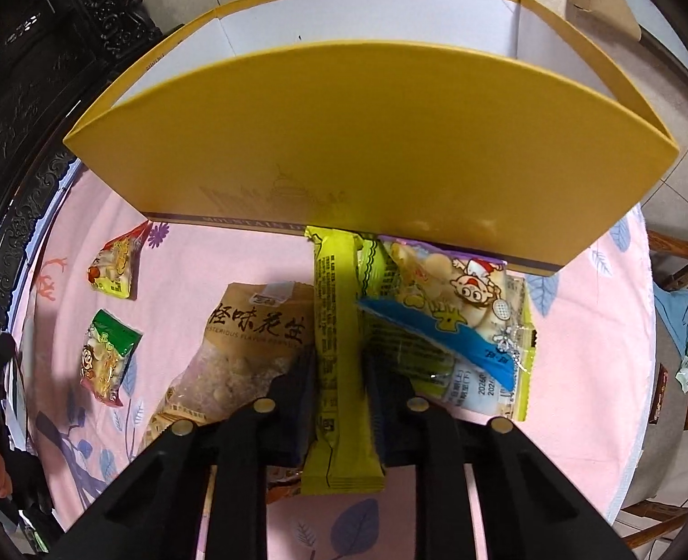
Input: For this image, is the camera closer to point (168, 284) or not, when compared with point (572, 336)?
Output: no
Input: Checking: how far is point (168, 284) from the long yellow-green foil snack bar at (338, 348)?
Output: Best guess: 14.5 cm.
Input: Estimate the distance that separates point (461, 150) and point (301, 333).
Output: Straight line: 9.9 cm.
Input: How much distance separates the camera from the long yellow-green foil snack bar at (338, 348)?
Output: The long yellow-green foil snack bar at (338, 348) sits about 11.3 cm away.
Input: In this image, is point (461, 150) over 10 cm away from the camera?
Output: no
